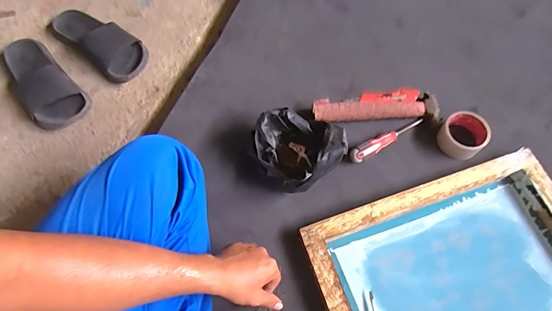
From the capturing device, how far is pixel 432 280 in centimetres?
60.5

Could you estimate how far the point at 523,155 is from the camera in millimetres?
665

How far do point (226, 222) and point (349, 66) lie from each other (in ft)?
1.43

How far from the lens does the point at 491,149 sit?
0.71 metres

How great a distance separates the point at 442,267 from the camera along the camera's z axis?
61.5cm

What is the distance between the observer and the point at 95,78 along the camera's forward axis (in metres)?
0.82

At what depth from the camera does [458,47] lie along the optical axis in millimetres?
807

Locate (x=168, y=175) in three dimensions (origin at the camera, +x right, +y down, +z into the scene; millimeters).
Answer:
(-161, 30, 534)

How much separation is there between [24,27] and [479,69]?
1.04 m

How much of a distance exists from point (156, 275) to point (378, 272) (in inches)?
14.71

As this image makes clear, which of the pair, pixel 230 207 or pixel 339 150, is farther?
pixel 230 207

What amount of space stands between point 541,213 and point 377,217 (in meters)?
0.31

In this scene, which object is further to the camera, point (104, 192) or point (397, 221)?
point (397, 221)

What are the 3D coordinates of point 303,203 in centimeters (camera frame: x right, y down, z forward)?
(5.2, 9.0, 66.1)

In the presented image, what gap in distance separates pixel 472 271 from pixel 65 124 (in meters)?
0.83

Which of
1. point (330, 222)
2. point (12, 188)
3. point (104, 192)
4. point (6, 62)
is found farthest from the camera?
point (6, 62)

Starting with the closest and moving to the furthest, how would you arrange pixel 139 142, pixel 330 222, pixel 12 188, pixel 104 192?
1. pixel 104 192
2. pixel 139 142
3. pixel 330 222
4. pixel 12 188

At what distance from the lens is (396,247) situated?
63.6 cm

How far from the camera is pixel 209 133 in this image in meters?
0.71

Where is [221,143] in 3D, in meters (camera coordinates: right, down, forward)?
(-0.107, -0.023, 0.704)

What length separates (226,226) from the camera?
0.66m

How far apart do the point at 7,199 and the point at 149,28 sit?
0.50m

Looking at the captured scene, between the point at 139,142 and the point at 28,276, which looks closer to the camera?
the point at 28,276
